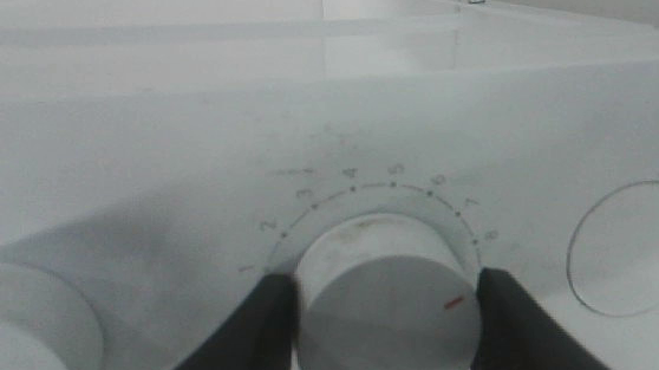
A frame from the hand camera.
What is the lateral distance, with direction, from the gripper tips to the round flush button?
2.4 inches right
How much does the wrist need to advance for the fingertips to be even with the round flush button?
0.8 inches
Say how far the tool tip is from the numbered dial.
0.4 inches
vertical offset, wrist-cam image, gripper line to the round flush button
0.2 inches up
